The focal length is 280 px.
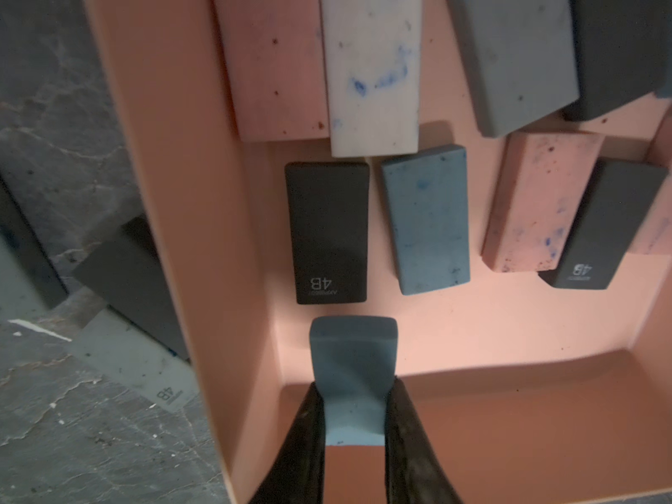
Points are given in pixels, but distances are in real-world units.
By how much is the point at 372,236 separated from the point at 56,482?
186 millimetres

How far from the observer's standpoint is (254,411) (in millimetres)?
96

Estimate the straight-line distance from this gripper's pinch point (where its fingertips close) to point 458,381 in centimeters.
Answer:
5.7

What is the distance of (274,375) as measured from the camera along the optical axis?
0.381 ft

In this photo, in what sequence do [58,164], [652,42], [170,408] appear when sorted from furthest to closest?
[170,408]
[58,164]
[652,42]

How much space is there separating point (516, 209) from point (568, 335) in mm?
74

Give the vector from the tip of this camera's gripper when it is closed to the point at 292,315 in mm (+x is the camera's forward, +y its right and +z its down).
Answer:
(15, -24, -24)

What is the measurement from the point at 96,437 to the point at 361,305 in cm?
13.2

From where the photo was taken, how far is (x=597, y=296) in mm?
112

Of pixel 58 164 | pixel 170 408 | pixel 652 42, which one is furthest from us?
pixel 170 408

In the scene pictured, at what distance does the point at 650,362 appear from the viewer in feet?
0.39

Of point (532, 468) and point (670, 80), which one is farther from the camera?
point (532, 468)

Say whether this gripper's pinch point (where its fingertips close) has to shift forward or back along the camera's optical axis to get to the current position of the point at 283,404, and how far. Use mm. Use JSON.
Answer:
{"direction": "forward", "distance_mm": 26}

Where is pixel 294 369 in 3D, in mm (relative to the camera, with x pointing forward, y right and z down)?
(123, -17, 46)

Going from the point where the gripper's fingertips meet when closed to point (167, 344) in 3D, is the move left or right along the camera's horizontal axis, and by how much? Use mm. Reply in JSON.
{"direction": "left", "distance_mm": 67}

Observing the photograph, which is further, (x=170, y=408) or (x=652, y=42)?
(x=170, y=408)

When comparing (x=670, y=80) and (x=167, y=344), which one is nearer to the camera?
(x=670, y=80)

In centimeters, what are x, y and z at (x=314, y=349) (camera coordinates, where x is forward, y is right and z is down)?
(8.0, -0.5, 2.5)

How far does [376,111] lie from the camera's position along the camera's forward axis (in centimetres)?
7.5

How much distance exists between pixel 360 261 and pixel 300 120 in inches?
1.75

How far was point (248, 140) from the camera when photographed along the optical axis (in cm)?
7.9

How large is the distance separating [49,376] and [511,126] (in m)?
0.18

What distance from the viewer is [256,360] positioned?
97 millimetres

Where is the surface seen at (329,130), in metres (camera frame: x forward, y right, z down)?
(0.078, -0.002, -0.032)

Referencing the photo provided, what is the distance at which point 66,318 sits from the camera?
11.1 centimetres

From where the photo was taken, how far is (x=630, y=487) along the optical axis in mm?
97

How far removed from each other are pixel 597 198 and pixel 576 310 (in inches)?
2.11
